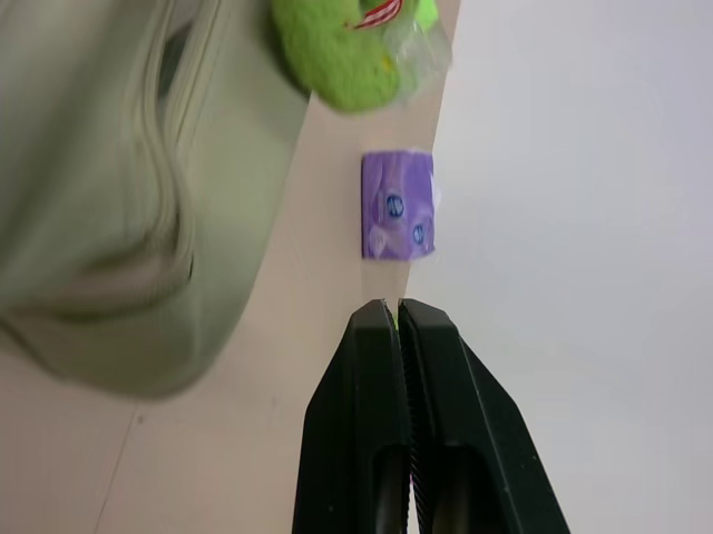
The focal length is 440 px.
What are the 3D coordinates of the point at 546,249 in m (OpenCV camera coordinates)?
(0.249, -0.022, 0.556)

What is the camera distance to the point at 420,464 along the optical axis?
6.7cm

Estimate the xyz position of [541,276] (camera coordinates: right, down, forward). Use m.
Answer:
(0.240, 0.012, 0.549)

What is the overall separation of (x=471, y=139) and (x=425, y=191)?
0.696 ft

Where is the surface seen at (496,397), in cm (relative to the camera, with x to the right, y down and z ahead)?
(2.3, 2.0, 6.8)

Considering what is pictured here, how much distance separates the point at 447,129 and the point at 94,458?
60.5cm

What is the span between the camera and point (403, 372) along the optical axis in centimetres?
7.2

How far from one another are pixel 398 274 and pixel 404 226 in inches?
4.64

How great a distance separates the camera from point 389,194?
0.47 meters

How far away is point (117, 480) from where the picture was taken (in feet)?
0.79

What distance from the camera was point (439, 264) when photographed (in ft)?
2.00

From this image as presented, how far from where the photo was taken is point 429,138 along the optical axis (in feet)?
2.14

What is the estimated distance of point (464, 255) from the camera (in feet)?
1.96

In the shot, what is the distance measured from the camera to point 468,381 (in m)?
0.07

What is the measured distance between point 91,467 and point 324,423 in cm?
22.5

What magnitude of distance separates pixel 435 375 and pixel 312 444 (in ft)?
0.07

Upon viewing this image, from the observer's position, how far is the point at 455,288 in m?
0.59
